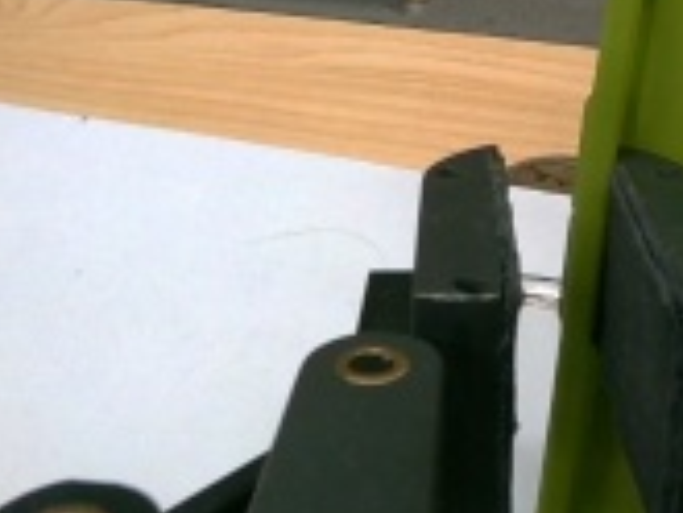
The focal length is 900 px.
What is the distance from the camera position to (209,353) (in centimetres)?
21.7

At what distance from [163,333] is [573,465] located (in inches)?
5.68

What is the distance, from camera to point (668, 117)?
0.090 meters

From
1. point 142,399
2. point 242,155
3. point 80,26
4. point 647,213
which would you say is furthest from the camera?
point 80,26

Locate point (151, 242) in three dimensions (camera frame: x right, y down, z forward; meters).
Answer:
(-0.049, -0.004, 0.248)

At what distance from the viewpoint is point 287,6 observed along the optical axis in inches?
60.16

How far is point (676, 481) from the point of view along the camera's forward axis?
7.3cm

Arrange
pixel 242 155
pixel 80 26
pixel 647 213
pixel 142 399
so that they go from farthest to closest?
1. pixel 80 26
2. pixel 242 155
3. pixel 142 399
4. pixel 647 213

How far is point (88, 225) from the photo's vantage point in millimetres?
257

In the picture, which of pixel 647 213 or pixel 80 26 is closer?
pixel 647 213

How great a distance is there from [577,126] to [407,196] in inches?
3.03

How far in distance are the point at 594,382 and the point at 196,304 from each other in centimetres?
14.7

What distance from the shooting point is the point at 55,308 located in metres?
0.238

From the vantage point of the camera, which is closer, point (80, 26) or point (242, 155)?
point (242, 155)

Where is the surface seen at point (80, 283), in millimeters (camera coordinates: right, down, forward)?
(-65, 6, 242)

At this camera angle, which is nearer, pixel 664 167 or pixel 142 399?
pixel 664 167

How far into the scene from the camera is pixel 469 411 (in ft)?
0.252

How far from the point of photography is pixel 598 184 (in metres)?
0.089

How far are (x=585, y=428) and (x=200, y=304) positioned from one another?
14.5cm

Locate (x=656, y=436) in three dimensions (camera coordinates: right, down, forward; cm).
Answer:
(2.7, 1.5, 7.5)

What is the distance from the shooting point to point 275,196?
252 millimetres

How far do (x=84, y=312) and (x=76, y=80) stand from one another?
144 mm

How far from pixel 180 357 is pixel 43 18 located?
0.226 meters
